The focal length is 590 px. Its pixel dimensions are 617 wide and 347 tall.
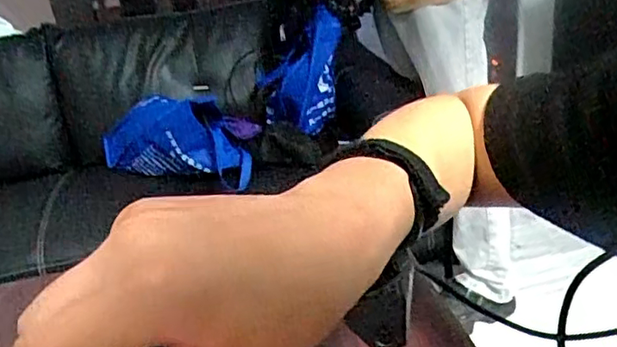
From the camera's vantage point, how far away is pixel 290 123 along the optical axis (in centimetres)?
161.6

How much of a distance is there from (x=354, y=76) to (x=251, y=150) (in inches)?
14.46

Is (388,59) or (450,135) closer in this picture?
(450,135)

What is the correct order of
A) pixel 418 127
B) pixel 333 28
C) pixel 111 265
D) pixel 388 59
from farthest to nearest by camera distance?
pixel 388 59 → pixel 333 28 → pixel 418 127 → pixel 111 265

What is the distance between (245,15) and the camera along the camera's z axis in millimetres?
1497

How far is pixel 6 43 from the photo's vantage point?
6.024 ft

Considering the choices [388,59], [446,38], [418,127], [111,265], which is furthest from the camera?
[388,59]

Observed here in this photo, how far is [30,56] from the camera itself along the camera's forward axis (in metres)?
1.839

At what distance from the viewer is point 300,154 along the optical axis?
161.4cm

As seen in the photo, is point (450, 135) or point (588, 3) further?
point (588, 3)

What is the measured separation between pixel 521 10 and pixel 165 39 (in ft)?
3.798

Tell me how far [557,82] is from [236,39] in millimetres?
876

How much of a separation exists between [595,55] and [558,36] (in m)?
0.109

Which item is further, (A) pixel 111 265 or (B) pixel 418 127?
(B) pixel 418 127

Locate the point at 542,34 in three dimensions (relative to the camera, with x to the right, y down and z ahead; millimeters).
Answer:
(848, -503, 2132)

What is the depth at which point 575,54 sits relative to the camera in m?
1.585

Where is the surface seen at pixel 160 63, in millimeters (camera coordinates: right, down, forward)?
(-439, -328, 1767)

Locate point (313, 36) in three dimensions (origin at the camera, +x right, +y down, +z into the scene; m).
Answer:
(0.013, -0.367, 1.586)

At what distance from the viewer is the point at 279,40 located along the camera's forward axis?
1.581m

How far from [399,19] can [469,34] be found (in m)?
0.174

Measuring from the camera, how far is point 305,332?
0.675ft

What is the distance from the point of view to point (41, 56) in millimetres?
1842

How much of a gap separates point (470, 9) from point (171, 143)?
0.759 meters
